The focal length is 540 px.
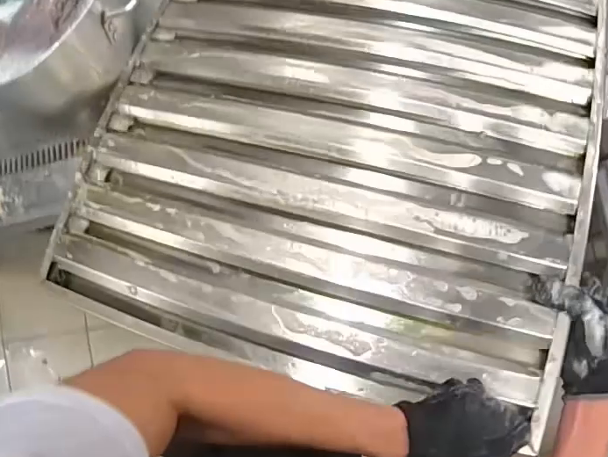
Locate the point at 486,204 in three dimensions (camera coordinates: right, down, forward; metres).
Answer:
(0.198, -0.027, 0.562)

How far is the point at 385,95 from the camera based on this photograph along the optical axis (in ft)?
2.071

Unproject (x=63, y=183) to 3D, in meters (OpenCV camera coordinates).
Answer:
(-0.353, -0.064, 0.734)

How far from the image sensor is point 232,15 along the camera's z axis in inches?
28.79

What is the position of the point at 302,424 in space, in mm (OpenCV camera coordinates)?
(-3, 155, 409)

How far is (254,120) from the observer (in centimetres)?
65.9

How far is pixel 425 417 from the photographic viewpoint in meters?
0.454

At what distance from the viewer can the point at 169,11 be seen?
779 millimetres

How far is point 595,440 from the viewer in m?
0.445

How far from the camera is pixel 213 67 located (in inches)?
27.71

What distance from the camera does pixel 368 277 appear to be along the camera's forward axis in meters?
0.563

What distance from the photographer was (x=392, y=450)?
1.470 ft
